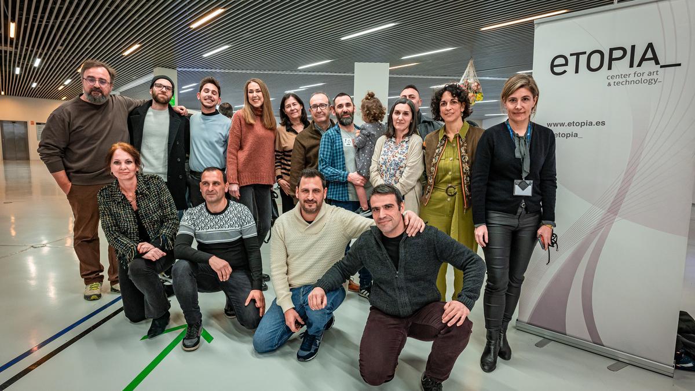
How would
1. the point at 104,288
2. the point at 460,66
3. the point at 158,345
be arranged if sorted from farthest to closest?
the point at 460,66 > the point at 104,288 > the point at 158,345

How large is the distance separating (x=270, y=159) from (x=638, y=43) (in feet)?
8.24

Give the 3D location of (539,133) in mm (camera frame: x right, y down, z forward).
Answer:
(1061, -342, 2053)

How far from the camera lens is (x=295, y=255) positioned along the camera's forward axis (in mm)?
2268

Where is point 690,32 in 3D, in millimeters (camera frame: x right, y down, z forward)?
(1724, -820, 1866)

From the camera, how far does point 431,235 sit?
1.87 metres

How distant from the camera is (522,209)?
6.63 feet

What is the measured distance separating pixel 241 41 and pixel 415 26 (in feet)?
12.4

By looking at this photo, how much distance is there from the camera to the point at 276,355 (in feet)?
7.03

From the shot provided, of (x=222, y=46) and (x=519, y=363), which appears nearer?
(x=519, y=363)

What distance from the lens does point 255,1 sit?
601 centimetres

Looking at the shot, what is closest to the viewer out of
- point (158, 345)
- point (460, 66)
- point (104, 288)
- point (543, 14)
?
point (158, 345)

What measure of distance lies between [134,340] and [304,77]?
10.6 m

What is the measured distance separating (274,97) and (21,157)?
16964 mm

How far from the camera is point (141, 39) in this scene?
8039 millimetres

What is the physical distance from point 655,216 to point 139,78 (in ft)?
46.1

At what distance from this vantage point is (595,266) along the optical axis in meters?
2.21

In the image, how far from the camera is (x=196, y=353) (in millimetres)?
2162

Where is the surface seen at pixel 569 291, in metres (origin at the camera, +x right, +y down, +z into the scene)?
(1.37, 0.59, 2.30)

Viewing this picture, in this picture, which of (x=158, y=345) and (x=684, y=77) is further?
(x=158, y=345)

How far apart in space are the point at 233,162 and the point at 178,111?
74 cm

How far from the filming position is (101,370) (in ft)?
6.50

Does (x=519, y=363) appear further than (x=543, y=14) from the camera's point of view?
No
